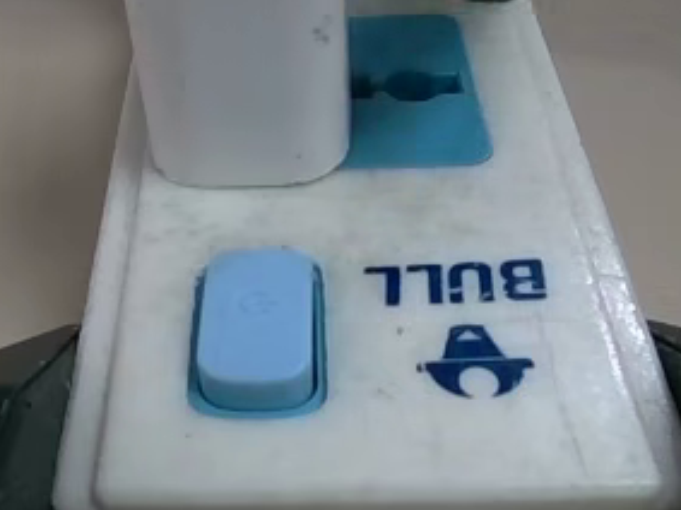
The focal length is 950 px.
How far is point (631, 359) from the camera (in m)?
0.089
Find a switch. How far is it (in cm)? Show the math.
Pixel: (253, 345)
Opposite edges: (198, 330), (316, 330)
Size in the image = 316 - 198 = 118 px
Real size ≈ 1.1 cm
Depth = focal length * real size / size in the image = 950 * 1.1 / 118 = 8.9 cm
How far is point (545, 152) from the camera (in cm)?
11.1
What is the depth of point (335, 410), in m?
0.087
